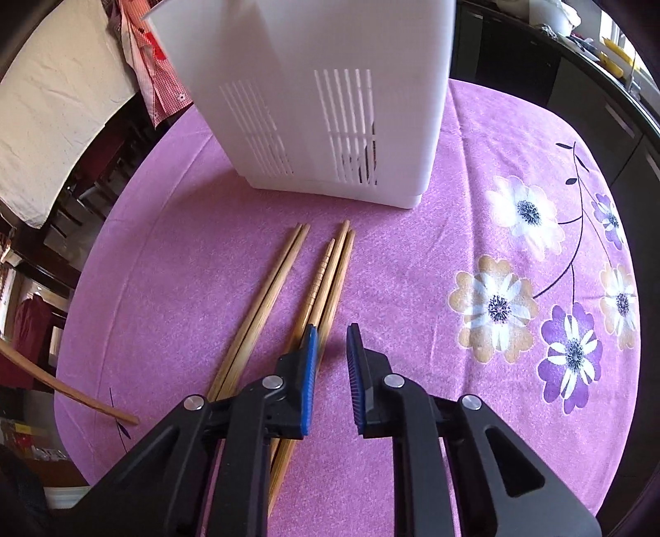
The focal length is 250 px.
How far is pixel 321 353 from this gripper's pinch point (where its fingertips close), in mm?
8

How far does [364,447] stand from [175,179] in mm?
284

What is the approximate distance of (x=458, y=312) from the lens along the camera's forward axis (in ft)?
0.42

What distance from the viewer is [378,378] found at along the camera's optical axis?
8.6cm

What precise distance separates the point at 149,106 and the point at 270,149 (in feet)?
3.71

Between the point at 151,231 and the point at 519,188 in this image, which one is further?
the point at 151,231

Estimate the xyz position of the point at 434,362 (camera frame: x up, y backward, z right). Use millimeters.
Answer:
(-47, -119, 56)

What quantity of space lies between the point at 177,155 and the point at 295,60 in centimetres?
24.4

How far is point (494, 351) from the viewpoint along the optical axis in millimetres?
114

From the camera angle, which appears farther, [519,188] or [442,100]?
[519,188]

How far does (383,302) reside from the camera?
137mm

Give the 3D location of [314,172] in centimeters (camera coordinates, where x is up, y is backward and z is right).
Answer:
(6.2, -14.8, -0.8)

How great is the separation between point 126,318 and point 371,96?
233 mm

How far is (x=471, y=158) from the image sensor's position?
0.552ft

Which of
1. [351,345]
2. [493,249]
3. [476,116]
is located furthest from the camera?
[476,116]

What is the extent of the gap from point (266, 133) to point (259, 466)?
0.15 metres

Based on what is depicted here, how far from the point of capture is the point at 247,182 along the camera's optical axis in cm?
19.4

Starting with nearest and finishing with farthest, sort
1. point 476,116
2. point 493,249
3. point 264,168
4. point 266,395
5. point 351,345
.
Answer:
point 266,395 < point 351,345 < point 493,249 < point 264,168 < point 476,116

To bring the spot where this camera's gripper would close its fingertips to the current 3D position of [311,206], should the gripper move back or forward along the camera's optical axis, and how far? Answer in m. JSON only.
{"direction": "forward", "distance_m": 0.042}

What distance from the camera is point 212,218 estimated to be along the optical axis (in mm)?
185

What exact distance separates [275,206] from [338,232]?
0.174 ft

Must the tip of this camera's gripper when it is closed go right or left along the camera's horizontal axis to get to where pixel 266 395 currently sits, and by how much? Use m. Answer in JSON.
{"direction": "left", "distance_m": 0.021}

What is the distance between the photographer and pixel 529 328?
114 mm

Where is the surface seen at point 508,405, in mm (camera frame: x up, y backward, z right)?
(-74, -99, 100)

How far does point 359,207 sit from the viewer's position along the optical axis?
0.540ft

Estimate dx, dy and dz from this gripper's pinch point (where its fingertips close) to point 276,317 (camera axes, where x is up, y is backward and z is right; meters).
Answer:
(0.011, -0.014, -0.031)
